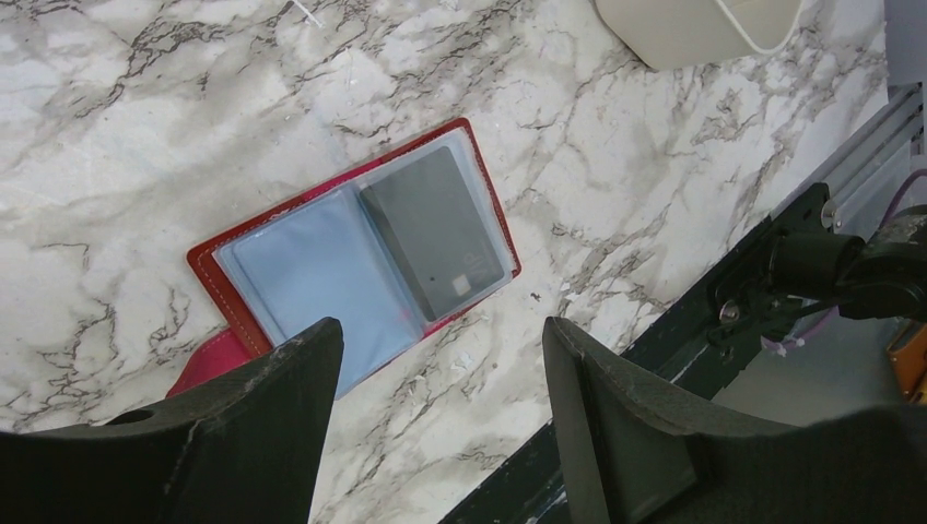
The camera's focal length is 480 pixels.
The distance from the fingertips to the wallet seen at [380, 251] is 4 inches.
